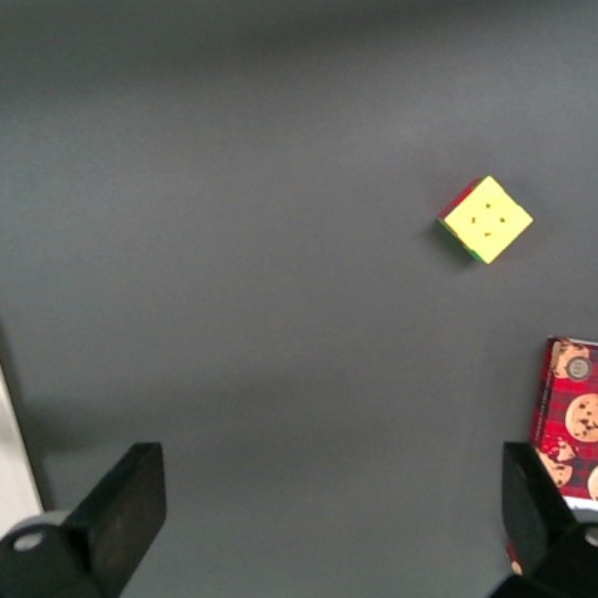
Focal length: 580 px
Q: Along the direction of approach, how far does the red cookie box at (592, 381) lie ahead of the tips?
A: 14.5 inches.
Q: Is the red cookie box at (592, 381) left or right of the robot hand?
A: Right.
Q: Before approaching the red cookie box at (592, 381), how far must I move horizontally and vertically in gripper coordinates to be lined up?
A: 8.7 inches to the right and 4.4 inches down.
